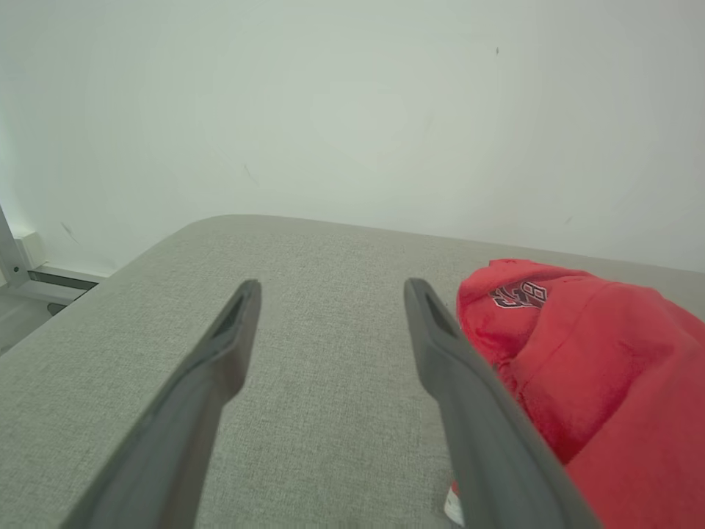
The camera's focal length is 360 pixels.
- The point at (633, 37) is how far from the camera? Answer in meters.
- 0.542 m.
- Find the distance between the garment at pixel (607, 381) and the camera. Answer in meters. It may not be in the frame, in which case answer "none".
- 0.191 m.
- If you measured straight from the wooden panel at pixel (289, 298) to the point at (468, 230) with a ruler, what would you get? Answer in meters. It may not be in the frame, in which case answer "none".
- none
